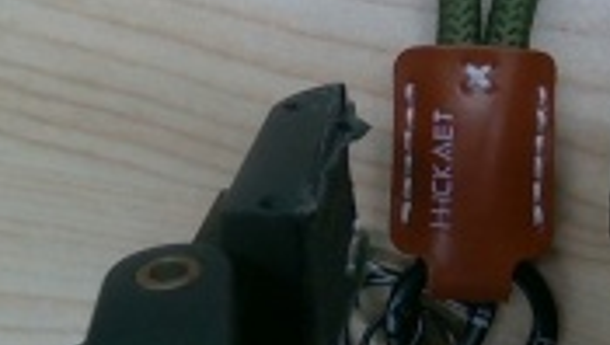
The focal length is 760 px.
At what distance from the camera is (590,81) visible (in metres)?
0.12

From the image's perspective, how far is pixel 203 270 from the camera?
0.07 metres

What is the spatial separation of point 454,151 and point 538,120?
14 millimetres

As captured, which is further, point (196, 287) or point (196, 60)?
point (196, 60)

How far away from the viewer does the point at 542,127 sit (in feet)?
0.37

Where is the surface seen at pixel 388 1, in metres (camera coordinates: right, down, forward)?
(0.014, -0.029, 0.125)

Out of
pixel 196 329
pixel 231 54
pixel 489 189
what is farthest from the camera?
pixel 231 54

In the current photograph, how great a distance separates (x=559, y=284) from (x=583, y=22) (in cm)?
4.3

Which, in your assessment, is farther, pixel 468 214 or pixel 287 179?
pixel 468 214

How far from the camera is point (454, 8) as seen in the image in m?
0.12

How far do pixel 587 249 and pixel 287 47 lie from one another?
61 millimetres

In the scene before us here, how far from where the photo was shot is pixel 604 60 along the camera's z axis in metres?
0.12

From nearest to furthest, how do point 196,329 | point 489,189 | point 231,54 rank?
1. point 196,329
2. point 489,189
3. point 231,54

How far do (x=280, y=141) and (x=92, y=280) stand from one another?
71 mm

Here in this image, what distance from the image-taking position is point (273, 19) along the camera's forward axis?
0.13 metres

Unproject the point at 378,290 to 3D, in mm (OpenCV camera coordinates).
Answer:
(13, 20, 128)

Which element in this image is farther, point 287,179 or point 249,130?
point 249,130

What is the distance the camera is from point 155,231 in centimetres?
14.0

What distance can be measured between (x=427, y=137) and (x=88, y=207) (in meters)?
0.06

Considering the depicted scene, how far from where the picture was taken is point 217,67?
0.440ft

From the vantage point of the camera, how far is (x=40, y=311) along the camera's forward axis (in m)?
0.15

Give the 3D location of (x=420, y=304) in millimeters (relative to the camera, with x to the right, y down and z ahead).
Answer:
(19, 21, 122)
